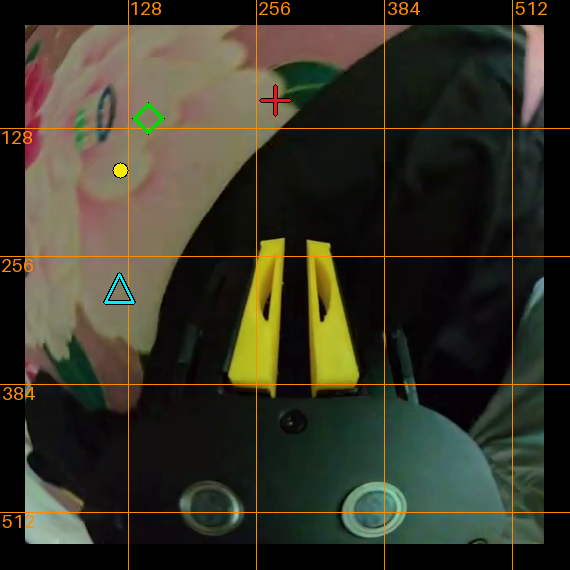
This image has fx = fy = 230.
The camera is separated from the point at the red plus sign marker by 21.1 cm.
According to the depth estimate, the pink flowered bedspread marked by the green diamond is 22.0 cm from the camera.
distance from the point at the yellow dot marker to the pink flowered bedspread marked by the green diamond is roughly 8.1 cm
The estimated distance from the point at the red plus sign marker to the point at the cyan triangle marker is 31.3 cm.
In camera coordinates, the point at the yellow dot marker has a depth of 23.5 cm.
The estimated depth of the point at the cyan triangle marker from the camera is 26.4 cm.
